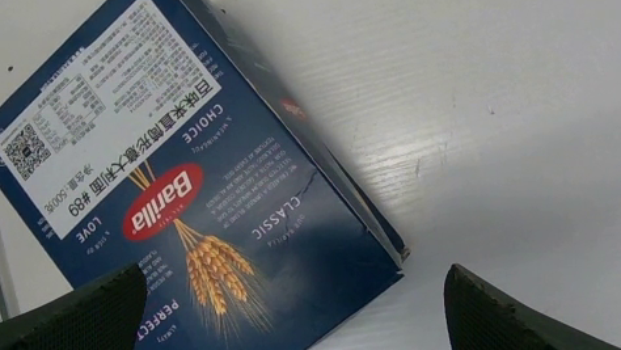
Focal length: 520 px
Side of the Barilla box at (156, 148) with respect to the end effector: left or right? left
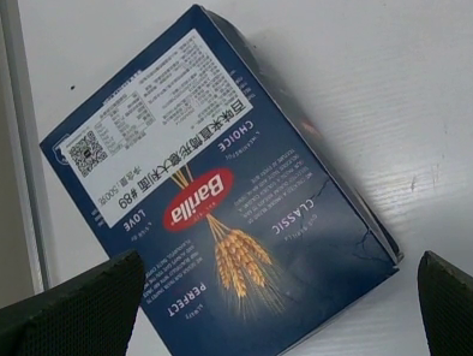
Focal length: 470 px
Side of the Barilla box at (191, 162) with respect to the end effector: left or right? left
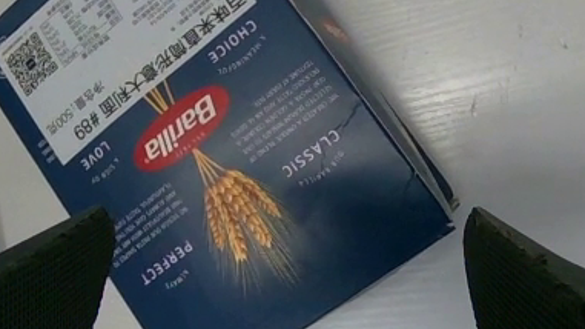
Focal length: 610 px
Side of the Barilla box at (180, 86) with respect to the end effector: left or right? left
